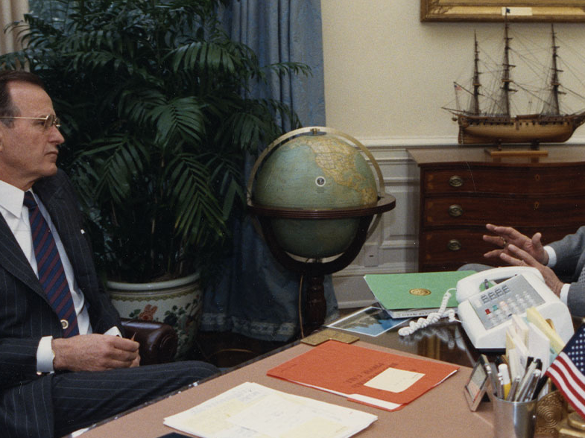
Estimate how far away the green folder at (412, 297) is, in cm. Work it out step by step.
Edges: (364, 277), (473, 273)
Actual size parallel to the image plane ≈ 32.1 cm
Size in pixels = √((473 - 364)² + (277 - 273)²) = 109 px
Focal length ≈ 780 px
Depth = focal length × actual size / size in pixels = 780 × 32.1 / 109 = 229.7 cm
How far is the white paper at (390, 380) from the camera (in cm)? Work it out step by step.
Edges: (363, 384), (423, 373)
Actual size parallel to the image plane ≈ 13.4 cm
Size in pixels = √((423 - 363)² + (384 - 373)²) = 61 px
Depth = focal length × actual size / size in pixels = 780 × 13.4 / 61 = 171.3 cm
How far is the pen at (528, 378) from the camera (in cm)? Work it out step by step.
Edges: (537, 358), (516, 401)
Actual size parallel to the image plane ≈ 8.5 cm
Size in pixels = √((537 - 516)² + (401 - 358)²) = 48 px
Depth = focal length × actual size / size in pixels = 780 × 8.5 / 48 = 138.1 cm
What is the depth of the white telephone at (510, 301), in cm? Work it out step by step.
Edges: (457, 311), (570, 311)
Actual size parallel to the image plane ≈ 27.8 cm
Size in pixels = 570 - 457 = 113 px
Depth = focal length × actual size / size in pixels = 780 × 27.8 / 113 = 191.9 cm
